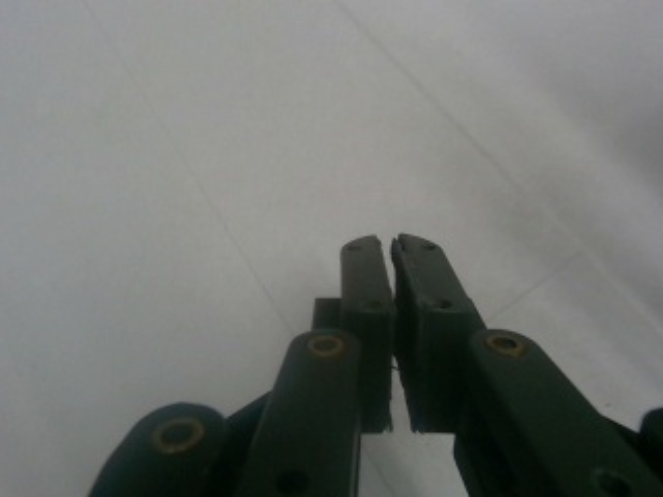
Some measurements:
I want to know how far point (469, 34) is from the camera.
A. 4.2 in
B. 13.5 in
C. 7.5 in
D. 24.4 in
C.
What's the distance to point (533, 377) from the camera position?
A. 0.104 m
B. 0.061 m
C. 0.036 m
B.
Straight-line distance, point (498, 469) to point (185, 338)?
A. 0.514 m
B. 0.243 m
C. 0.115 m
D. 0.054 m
C.
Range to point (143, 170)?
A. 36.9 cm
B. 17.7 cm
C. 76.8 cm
B.
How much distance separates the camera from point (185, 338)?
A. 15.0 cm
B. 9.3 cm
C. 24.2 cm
A.
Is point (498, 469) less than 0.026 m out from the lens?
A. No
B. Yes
A.
